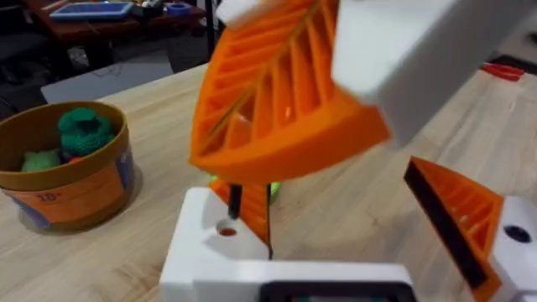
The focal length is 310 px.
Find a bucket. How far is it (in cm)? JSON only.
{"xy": [70, 195], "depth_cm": 30.5}
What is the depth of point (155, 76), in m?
1.470
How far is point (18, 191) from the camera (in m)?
0.288
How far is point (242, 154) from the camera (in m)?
0.106
